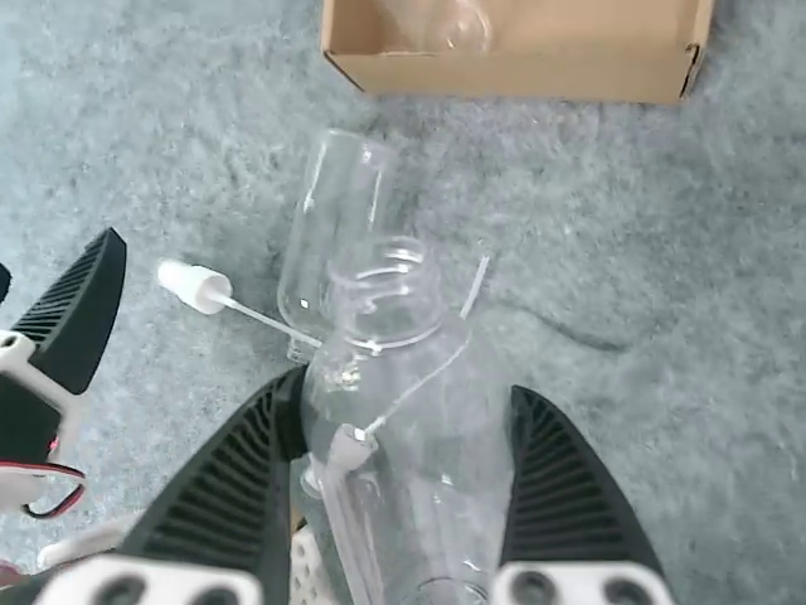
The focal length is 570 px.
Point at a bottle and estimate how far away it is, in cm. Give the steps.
Position in the image: (407, 396)
Edges: (304, 420), (508, 420)
Size in pixels = 508 - 304 = 204 px
Real size ≈ 4.5 cm
Depth = focal length × real size / size in pixels = 570 × 4.5 / 204 = 12.6 cm
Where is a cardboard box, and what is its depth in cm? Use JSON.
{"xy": [597, 53], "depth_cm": 21.2}
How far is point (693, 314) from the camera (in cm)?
24.8
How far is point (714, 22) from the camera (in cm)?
24.8
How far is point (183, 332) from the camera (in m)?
0.333
